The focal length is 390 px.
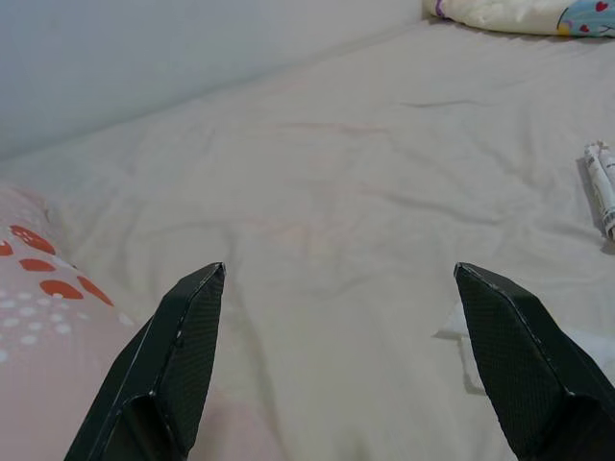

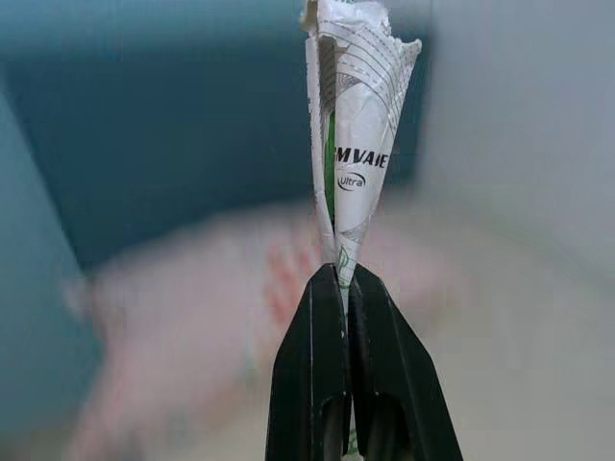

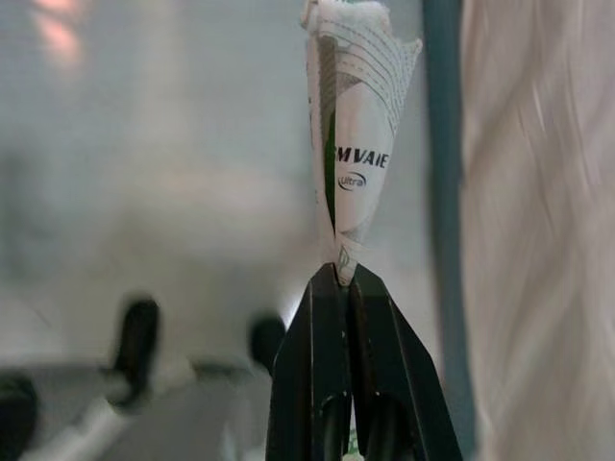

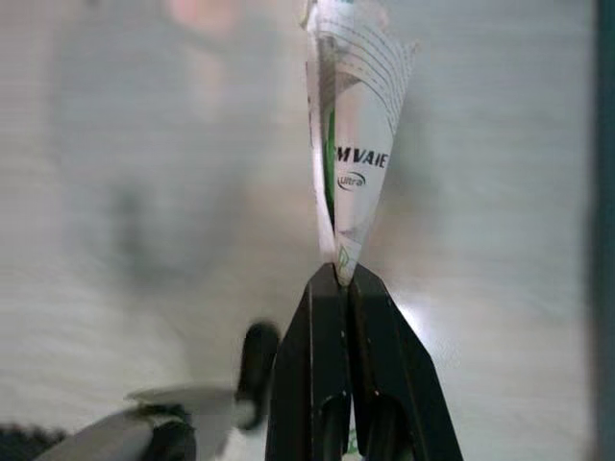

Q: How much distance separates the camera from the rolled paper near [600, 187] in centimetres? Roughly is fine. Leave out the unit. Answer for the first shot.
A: 37
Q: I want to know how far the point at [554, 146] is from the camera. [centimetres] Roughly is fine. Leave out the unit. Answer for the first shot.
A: 45
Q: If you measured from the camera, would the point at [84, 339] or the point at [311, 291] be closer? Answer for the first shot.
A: point at [84, 339]
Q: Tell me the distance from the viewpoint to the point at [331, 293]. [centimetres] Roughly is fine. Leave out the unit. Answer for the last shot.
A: 8
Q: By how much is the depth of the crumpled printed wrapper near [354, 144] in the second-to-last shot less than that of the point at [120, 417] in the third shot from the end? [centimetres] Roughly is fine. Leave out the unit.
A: 50
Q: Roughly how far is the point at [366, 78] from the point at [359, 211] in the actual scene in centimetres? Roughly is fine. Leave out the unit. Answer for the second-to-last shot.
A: 3
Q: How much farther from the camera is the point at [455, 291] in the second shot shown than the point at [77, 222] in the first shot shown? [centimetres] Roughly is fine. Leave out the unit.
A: 39
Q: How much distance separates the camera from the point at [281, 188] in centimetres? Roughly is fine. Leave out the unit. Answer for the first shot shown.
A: 50
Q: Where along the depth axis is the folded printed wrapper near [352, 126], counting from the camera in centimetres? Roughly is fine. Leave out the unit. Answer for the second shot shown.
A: 9
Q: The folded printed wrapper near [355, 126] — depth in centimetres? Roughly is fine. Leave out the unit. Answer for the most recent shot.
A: 8
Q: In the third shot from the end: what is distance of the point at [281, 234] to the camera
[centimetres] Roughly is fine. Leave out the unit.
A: 84
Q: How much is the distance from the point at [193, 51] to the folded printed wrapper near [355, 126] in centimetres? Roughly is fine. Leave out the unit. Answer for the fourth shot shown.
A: 89
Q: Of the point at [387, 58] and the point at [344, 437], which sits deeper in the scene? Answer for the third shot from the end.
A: point at [387, 58]
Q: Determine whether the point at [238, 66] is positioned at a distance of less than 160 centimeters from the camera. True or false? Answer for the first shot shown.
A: true
